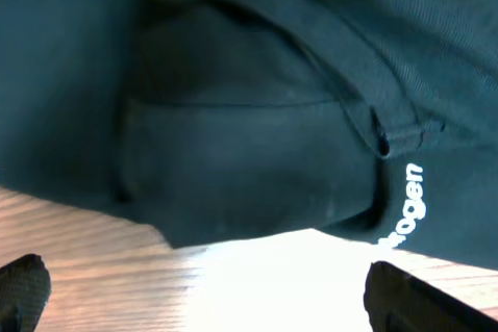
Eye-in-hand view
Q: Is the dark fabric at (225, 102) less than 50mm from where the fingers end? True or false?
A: false
